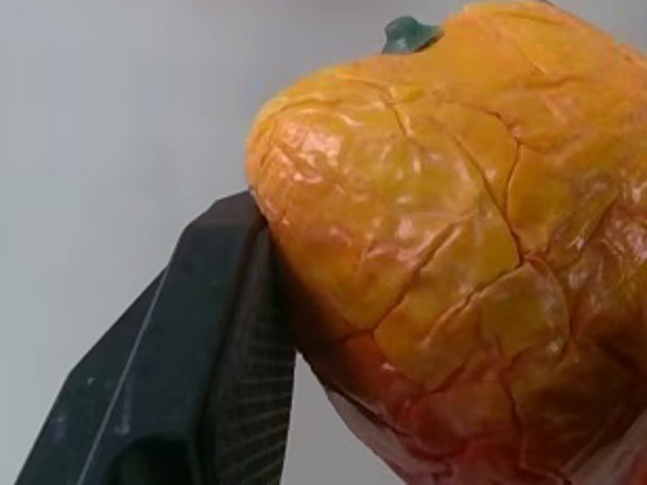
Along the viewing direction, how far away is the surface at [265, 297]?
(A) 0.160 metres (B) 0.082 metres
B
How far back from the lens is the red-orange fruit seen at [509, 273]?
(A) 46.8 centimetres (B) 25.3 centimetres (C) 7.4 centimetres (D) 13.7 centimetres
C
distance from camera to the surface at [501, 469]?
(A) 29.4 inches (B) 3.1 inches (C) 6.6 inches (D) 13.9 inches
B
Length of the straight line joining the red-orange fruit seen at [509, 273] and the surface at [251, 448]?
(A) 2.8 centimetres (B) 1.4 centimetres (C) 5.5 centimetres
A
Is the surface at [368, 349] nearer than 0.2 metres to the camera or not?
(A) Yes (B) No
A
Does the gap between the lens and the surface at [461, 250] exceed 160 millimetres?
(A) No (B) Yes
A
